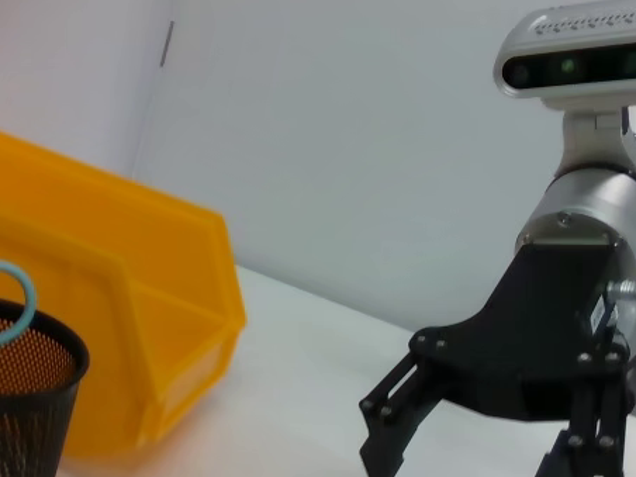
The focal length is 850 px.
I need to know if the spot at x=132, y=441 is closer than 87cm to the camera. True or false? true
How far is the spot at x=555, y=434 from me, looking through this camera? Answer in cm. The camera is 67.6cm from the spot at x=555, y=434.
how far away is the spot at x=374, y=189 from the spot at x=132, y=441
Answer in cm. Estimated: 45.4cm.
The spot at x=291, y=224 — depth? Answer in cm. Roughly 84.2cm from the viewpoint.
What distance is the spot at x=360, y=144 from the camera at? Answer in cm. The depth is 81.3cm.
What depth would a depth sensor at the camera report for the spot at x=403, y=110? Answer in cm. Around 79.8cm.
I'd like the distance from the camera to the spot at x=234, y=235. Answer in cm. Approximately 85.8cm.
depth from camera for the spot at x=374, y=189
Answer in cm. The camera is 81.8cm from the spot at x=374, y=189.
